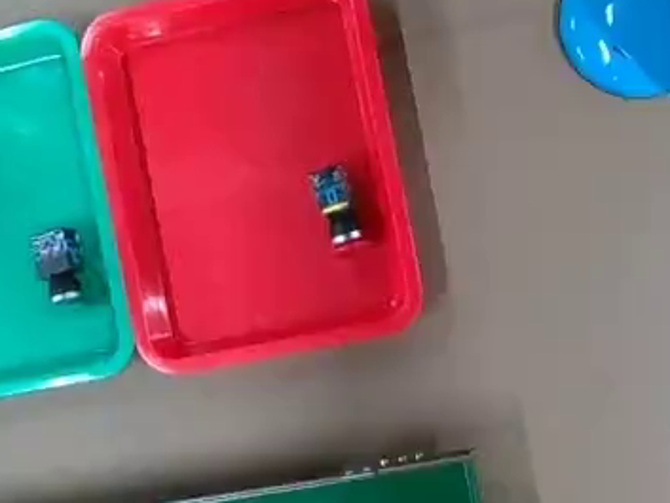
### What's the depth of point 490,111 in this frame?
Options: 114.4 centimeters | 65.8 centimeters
65.8 centimeters

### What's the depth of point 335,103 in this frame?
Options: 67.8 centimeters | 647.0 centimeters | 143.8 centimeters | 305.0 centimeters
67.8 centimeters

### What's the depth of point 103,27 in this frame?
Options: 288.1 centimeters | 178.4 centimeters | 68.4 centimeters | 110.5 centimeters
68.4 centimeters

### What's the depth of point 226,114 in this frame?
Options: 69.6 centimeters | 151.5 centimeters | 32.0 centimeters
69.6 centimeters

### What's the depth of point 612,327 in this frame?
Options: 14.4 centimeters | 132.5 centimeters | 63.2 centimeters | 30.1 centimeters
63.2 centimeters

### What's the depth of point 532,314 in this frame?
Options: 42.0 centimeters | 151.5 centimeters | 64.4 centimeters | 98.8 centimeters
64.4 centimeters

